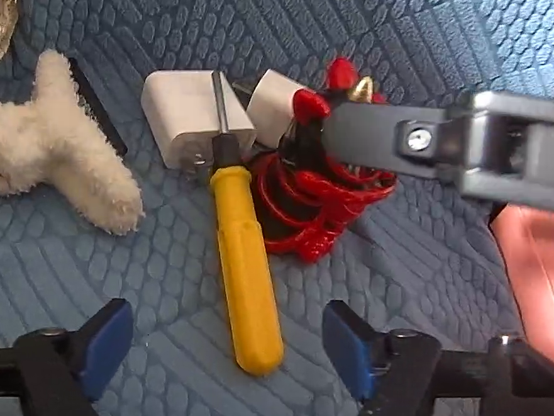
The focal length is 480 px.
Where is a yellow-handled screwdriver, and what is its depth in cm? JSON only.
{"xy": [252, 308], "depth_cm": 20.2}
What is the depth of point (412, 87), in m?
0.283
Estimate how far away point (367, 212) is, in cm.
28.5
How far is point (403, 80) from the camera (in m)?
0.281
